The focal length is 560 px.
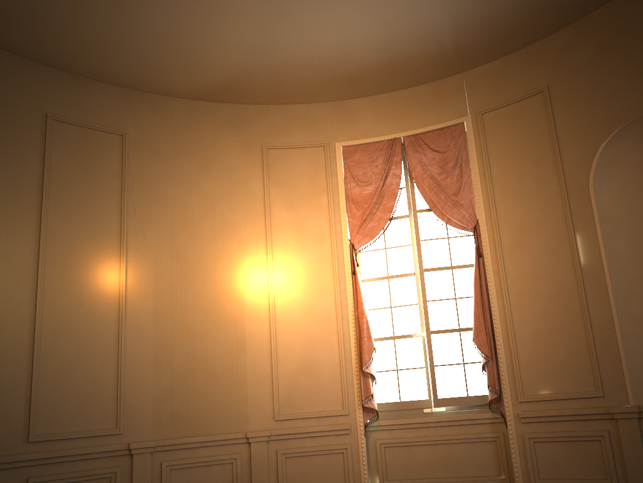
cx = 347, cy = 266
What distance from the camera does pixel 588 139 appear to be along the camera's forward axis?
190 inches

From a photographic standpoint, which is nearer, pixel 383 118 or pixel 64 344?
pixel 64 344

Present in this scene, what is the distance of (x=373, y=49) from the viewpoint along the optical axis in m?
5.23

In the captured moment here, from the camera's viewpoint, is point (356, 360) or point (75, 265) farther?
point (356, 360)

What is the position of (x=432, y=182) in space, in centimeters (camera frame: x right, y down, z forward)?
(86, -85, 560)

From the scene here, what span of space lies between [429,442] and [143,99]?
14.4 feet

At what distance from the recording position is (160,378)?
5.00m

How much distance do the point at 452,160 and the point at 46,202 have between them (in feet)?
12.2

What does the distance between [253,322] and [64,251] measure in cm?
177

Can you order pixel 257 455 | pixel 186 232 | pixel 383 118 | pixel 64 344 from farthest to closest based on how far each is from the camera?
pixel 383 118 > pixel 186 232 > pixel 257 455 > pixel 64 344

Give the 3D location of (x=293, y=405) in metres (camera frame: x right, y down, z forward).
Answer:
(-0.51, 1.31, 5.28)

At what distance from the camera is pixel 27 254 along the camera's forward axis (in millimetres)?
4605

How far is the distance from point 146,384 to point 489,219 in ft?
11.4

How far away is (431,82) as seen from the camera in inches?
230

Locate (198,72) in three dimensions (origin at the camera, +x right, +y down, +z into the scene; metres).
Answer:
(-1.43, -1.87, 5.35)

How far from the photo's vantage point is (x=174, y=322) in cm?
518

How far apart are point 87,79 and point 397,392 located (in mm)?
4231

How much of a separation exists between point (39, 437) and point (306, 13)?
4.04m

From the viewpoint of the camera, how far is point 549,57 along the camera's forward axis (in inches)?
204

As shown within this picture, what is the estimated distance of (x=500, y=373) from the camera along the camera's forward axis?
16.5 ft

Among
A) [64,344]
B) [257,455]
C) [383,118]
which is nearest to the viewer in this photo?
[64,344]

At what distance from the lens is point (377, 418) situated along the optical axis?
5.32 metres

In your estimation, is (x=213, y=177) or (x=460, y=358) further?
(x=213, y=177)
